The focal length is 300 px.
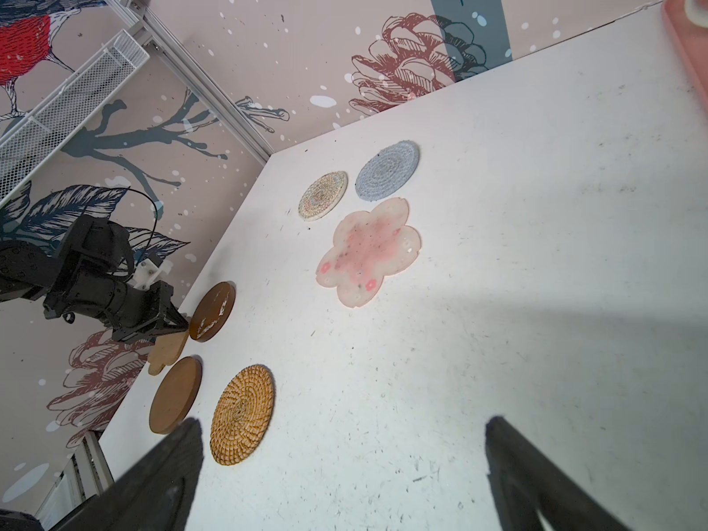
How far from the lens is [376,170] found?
0.468 m

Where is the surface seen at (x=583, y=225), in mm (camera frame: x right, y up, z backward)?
(193, 31, -258)

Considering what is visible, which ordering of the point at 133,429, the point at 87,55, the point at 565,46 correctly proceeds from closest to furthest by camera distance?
the point at 565,46, the point at 133,429, the point at 87,55

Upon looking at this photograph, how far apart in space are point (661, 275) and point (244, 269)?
0.544m

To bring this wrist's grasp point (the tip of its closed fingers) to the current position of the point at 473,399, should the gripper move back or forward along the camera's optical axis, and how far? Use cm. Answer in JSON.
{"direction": "forward", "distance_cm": 14.3}

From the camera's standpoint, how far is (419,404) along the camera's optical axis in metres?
0.258

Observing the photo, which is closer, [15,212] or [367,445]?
[367,445]

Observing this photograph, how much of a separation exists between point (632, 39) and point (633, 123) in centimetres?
12.5

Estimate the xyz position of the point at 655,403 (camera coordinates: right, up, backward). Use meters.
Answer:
(0.178, -0.076, -0.184)

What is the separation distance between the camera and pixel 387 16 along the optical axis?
0.476 m

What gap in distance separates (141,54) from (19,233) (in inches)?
15.17

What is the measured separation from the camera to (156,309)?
18.18 inches

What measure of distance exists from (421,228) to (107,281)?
1.486ft

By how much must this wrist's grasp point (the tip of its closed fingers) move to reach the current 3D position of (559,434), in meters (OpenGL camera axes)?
(0.138, -0.054, -0.105)

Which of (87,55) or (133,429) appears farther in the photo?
(87,55)

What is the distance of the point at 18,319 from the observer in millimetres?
509

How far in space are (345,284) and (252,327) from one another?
0.175 meters

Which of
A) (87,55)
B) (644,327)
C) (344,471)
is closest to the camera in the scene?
(644,327)

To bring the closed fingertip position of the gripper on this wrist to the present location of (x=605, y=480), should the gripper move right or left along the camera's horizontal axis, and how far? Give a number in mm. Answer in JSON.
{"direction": "right", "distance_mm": 150}

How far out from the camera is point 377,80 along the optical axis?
0.567 meters

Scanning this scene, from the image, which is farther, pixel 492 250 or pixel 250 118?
pixel 250 118

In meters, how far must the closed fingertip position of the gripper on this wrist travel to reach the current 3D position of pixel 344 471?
0.208

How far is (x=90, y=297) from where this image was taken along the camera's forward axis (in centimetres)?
40.3

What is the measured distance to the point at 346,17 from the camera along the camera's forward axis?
0.500m

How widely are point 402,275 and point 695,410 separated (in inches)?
8.83

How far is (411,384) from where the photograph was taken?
27.1cm

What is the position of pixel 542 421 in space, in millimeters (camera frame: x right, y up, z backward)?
(128, -99, -208)
